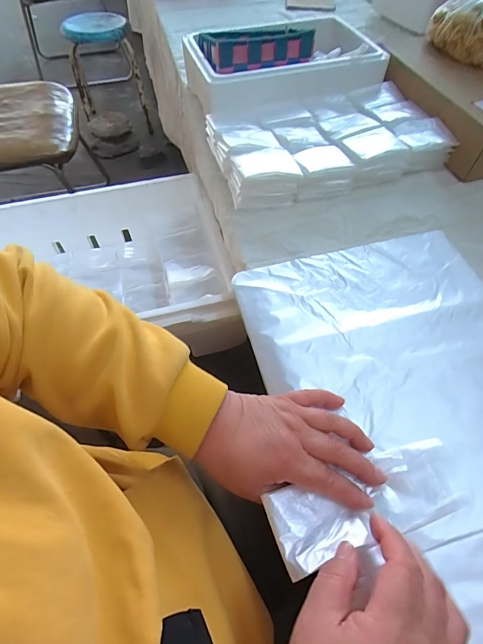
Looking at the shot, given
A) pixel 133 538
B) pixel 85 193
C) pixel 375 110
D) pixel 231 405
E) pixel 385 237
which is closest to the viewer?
pixel 133 538

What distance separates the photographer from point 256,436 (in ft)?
0.995

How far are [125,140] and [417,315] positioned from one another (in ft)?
4.796

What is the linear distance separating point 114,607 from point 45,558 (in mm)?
61

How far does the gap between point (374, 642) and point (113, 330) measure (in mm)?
264

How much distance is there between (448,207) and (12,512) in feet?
1.948

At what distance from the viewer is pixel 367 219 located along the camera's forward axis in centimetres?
49.3

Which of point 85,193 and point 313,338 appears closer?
point 313,338

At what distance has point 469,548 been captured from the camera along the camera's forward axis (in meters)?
0.296

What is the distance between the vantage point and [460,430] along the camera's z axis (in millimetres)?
352

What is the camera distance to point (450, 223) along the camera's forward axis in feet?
1.646

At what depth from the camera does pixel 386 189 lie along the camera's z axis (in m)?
0.532

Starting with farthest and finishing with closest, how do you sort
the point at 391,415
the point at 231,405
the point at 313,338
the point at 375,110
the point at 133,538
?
the point at 375,110 > the point at 313,338 > the point at 391,415 > the point at 231,405 > the point at 133,538

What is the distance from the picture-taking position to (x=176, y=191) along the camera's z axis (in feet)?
2.220

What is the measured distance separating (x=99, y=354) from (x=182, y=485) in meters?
0.154

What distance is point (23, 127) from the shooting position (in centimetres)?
96.7

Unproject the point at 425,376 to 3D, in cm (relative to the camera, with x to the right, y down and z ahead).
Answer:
(19.3, 5.7, 37.6)

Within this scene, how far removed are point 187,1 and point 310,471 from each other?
1.219m

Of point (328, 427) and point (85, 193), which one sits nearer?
point (328, 427)

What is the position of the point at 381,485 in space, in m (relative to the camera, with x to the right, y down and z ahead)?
(0.125, 0.146, 0.319)

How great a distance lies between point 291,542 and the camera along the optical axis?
281mm

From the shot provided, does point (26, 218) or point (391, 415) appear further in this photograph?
point (26, 218)

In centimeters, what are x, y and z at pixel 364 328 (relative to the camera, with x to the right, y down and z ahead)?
(14.0, 0.7, 40.7)
